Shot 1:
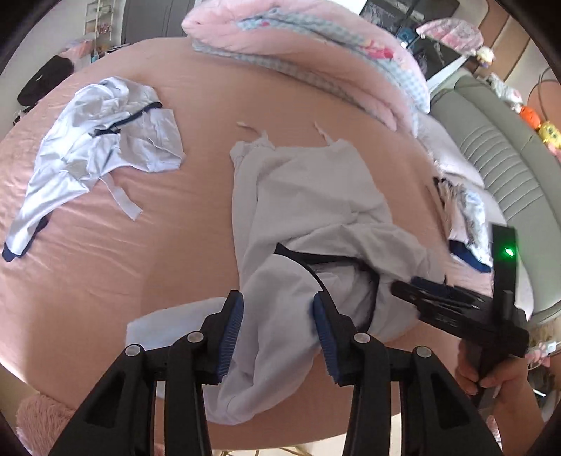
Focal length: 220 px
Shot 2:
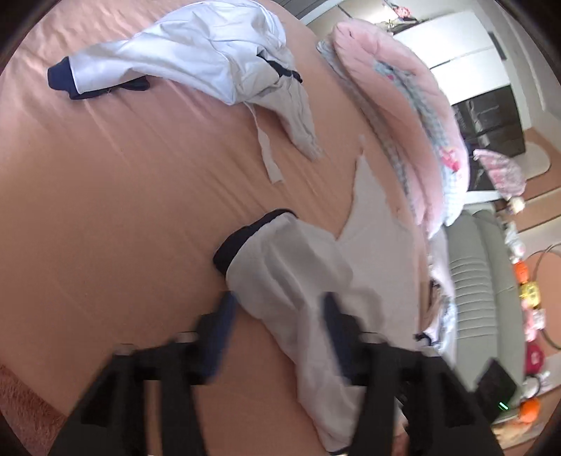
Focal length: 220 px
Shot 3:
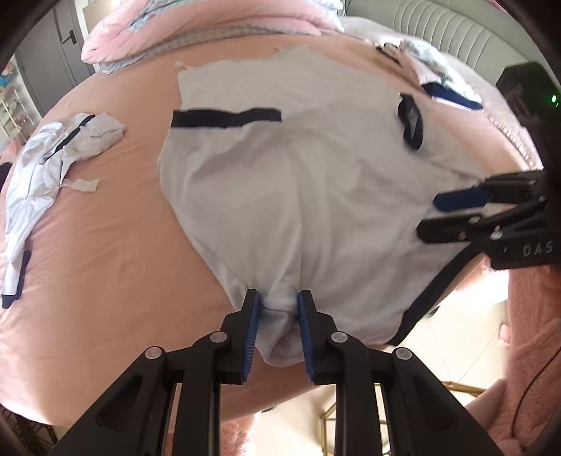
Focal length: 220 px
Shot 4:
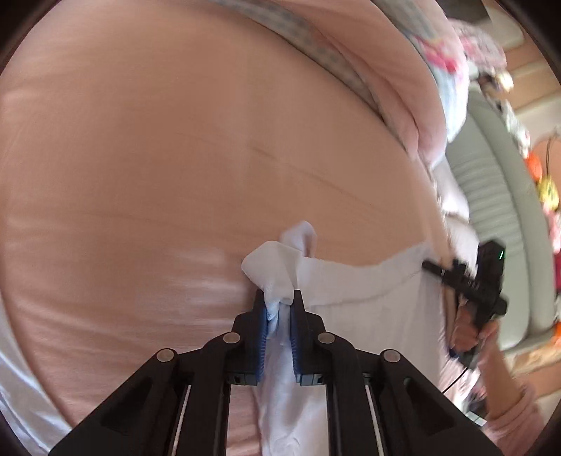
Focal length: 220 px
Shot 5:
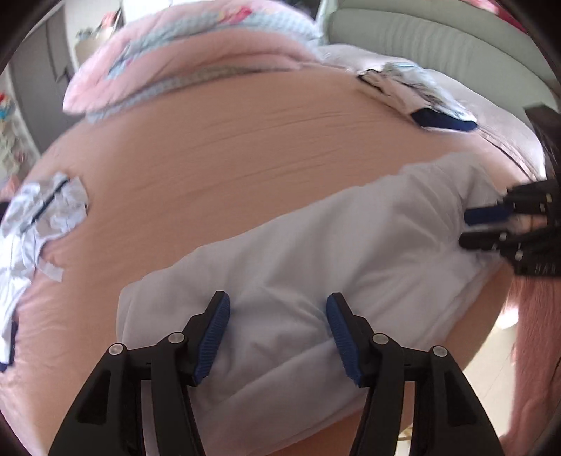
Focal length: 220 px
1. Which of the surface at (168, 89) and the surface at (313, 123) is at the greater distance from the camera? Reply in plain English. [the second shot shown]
For the surface at (168, 89) versus the surface at (313, 123), the deeper object is the surface at (313, 123).
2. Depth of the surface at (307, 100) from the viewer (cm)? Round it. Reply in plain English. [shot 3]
The surface at (307, 100) is at a depth of 21 cm.
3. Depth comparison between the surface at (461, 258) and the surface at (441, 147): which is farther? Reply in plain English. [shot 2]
When the surface at (461, 258) and the surface at (441, 147) are compared by camera distance, the farther is the surface at (461, 258).
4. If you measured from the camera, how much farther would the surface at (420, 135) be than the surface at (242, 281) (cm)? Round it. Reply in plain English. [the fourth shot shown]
Relative to the camera, the surface at (420, 135) is deeper than the surface at (242, 281) by 31 cm.
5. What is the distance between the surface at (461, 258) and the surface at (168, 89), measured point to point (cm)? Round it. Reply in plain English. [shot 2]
Measured in 3D, the distance from the surface at (461, 258) to the surface at (168, 89) is 160 cm.
